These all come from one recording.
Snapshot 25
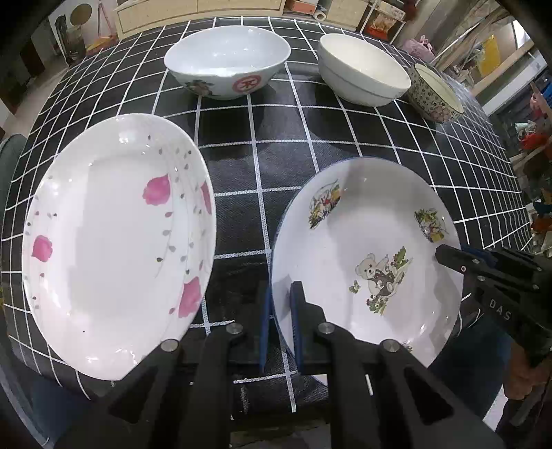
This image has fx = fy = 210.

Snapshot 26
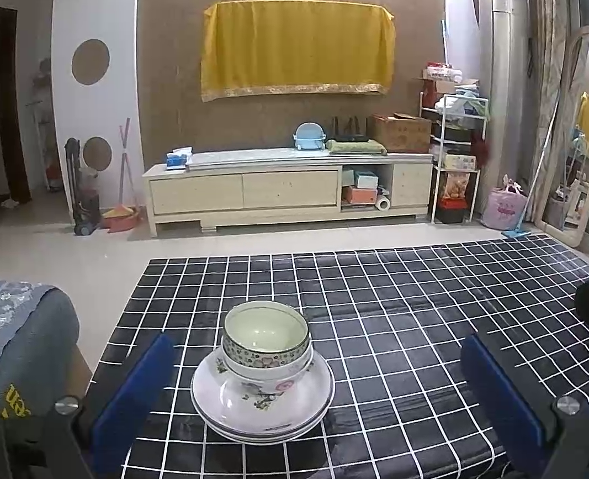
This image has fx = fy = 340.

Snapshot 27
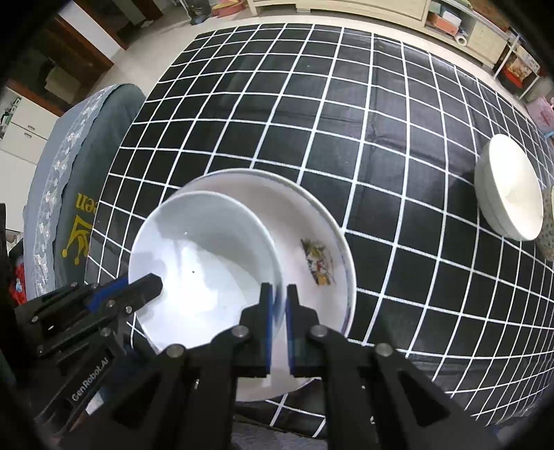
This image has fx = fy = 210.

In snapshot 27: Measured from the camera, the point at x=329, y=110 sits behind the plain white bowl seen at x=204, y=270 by 4.3 centimeters.
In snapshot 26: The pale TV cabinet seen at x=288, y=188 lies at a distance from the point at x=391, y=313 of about 145.2 centimeters.
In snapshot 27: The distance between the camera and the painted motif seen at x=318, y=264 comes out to 15.0 centimeters.
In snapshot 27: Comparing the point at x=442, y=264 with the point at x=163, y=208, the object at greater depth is the point at x=442, y=264.
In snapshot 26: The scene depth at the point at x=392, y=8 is 186.2 centimeters.
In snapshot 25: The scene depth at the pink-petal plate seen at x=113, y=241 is 12.6 centimeters.
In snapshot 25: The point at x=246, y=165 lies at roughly 17.0 centimeters from the camera.
